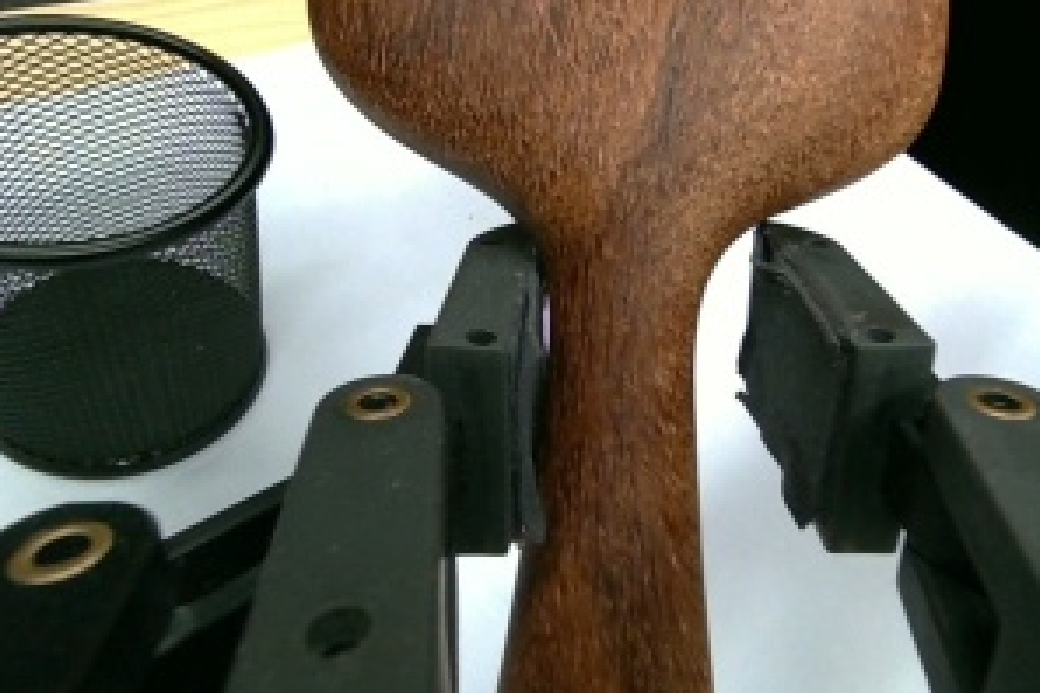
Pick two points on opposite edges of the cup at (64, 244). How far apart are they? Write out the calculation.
Physical size ≈ 12.6 cm
Edge pixels: (64, 19), (64, 474)
Size in the image = 474 - 19 = 455 px
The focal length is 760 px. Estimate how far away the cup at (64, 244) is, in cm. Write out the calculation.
Depth = focal length × physical size / size in the image = 760 × 12.6 / 455 = 21.0 cm
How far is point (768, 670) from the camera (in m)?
0.240
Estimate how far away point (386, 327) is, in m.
0.286
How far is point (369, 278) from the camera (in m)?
0.298
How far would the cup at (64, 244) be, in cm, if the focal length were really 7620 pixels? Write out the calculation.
Depth = focal length × physical size / size in the image = 7620 × 12.6 / 455 = 211.0 cm
